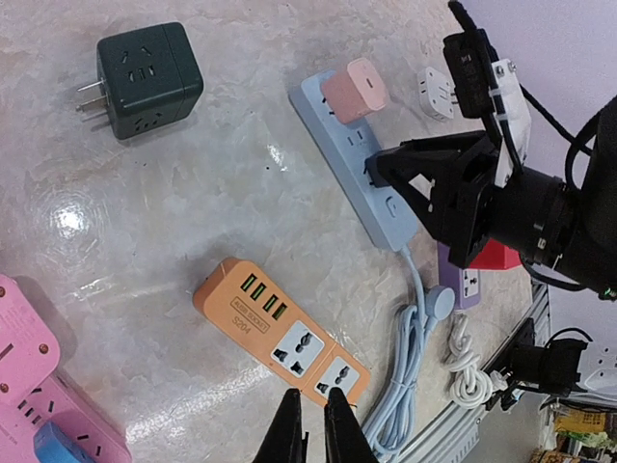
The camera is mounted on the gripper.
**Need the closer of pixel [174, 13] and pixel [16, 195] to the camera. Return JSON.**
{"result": "pixel [16, 195]"}

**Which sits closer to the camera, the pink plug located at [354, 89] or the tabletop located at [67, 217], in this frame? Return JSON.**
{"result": "tabletop"}

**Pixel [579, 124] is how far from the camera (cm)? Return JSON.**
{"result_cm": 43.3}

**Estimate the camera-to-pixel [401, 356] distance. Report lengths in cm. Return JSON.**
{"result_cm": 31.7}

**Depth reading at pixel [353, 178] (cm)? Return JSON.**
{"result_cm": 29.2}

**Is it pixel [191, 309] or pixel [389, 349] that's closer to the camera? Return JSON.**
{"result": "pixel [191, 309]"}

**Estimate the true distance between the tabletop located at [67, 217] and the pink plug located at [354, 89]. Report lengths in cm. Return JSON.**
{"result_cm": 23.2}

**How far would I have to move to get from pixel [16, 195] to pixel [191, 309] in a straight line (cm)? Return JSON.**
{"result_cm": 15.0}

